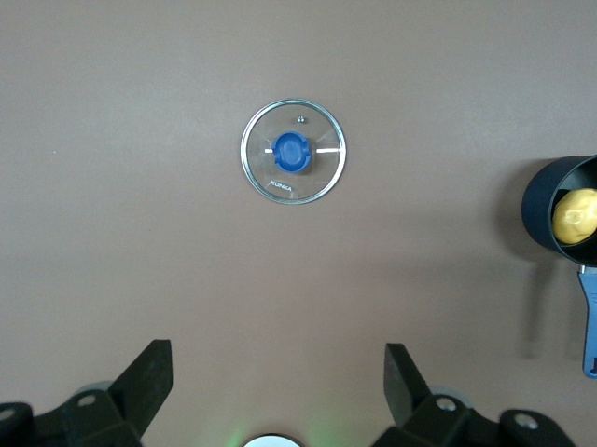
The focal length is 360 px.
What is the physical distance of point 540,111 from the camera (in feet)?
1.892

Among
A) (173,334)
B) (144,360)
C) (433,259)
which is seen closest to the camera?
(144,360)

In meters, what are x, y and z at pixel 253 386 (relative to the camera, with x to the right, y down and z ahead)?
(-0.091, 0.301, 0.680)

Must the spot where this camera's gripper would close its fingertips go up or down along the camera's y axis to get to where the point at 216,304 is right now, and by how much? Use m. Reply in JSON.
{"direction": "down", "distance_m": 0.078}

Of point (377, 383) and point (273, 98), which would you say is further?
point (377, 383)

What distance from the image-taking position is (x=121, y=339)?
67.2 cm

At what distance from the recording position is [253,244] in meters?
0.631

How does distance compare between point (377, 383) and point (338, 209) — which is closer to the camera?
point (338, 209)

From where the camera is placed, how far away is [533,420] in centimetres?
9.5

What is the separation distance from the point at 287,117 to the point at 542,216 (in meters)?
0.422

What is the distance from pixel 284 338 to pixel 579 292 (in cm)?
52.6

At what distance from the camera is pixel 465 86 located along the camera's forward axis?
22.61 inches

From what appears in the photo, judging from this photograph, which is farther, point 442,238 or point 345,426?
point 345,426

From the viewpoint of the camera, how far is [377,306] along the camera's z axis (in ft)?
2.112

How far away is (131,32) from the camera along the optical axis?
0.576 metres

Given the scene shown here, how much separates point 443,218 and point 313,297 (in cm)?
26.2

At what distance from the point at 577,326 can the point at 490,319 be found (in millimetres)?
156

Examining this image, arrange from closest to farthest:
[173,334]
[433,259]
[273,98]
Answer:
[273,98]
[433,259]
[173,334]

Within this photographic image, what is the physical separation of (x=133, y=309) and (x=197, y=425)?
10.22 inches

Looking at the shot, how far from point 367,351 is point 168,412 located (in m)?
0.402

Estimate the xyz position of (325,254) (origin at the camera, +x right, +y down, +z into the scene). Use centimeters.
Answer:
(4.1, 4.7, 63.1)

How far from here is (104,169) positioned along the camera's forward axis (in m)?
0.617

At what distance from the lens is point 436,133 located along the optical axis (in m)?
0.589

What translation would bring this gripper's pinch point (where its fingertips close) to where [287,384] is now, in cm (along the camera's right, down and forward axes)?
(-1.5, 23.2, 51.2)

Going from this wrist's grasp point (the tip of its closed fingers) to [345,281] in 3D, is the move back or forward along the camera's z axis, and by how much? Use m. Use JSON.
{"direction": "forward", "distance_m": 0.473}

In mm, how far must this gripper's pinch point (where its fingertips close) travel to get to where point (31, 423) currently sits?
92

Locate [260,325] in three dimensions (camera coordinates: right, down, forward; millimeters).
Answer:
(-74, 178, 657)
